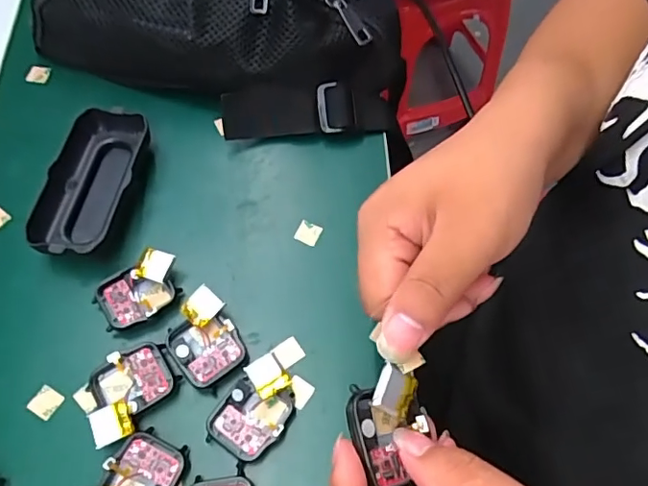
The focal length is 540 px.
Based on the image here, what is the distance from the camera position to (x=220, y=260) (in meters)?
0.36

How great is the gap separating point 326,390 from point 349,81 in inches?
8.94

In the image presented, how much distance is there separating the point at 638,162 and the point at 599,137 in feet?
0.11

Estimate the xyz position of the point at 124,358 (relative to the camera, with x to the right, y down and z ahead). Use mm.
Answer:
(-117, 68, 319)

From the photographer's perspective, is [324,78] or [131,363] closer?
[131,363]

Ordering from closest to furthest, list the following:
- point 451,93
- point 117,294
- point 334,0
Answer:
point 117,294 → point 334,0 → point 451,93

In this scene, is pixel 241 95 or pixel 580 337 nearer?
pixel 580 337

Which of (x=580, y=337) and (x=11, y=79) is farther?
(x=11, y=79)

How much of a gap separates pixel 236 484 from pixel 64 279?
0.17 meters

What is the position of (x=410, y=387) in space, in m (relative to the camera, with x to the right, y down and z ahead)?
(0.038, 0.063, 0.232)

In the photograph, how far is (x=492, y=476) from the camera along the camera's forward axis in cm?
19.4

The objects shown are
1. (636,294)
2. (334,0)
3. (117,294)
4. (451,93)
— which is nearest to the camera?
(636,294)

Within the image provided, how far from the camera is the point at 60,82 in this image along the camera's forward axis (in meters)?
0.44

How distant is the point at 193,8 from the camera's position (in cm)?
37.2

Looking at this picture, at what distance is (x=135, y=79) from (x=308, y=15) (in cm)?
14.6

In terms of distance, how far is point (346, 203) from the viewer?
38.1cm

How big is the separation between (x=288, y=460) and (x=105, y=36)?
0.32 m

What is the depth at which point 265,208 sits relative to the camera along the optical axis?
1.236ft

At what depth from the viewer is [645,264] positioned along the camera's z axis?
260 millimetres

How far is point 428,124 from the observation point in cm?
121.1

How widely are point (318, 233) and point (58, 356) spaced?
17.8 centimetres

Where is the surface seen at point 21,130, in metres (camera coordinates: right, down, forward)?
(-0.222, -0.083, 0.405)

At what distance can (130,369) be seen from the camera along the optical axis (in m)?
0.32
